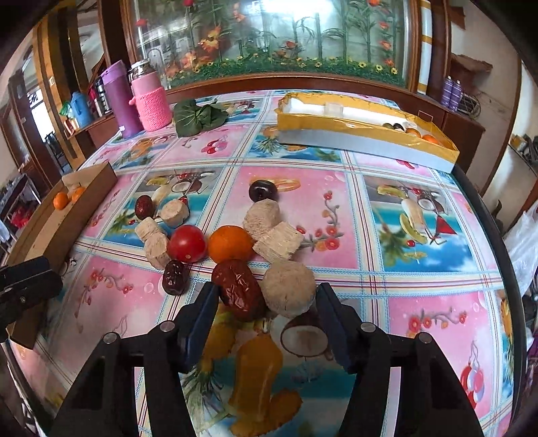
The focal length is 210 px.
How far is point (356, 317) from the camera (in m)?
0.080
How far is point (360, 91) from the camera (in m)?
0.898
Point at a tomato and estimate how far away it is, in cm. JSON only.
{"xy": [187, 246], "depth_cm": 14.6}
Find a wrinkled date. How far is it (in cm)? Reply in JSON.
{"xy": [239, 291], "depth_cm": 11.7}
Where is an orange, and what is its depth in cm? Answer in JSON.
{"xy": [228, 241], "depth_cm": 14.0}
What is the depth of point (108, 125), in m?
1.054
